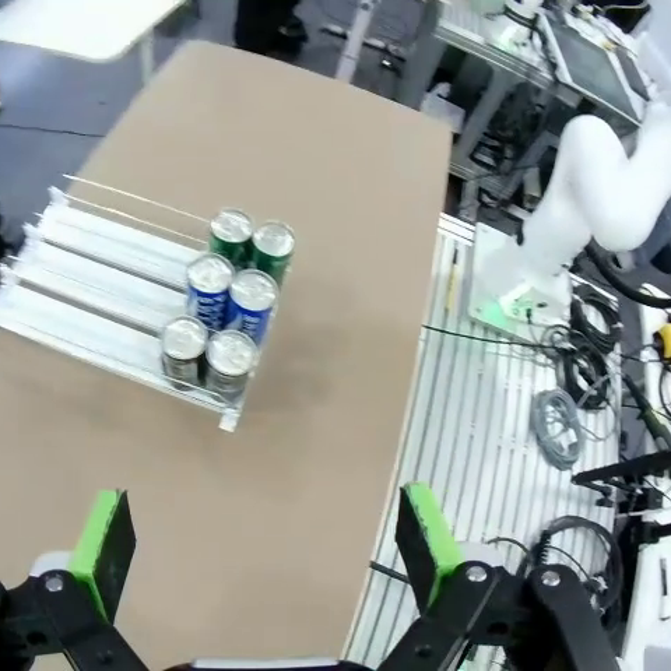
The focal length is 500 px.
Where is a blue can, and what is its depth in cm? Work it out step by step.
Pixel: (253, 290)
Endpoints: (229, 298), (272, 312)
Apparent size = sqrt((272 - 229)**2 + (312 - 298)**2) = 45 px
Physical size ~ 5.1 cm
Depth = focal length * physical size / apparent size = 500 * 5.1 / 45 = 56.7 cm
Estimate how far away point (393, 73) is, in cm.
241.3
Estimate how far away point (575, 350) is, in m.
0.89
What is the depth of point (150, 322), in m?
0.66
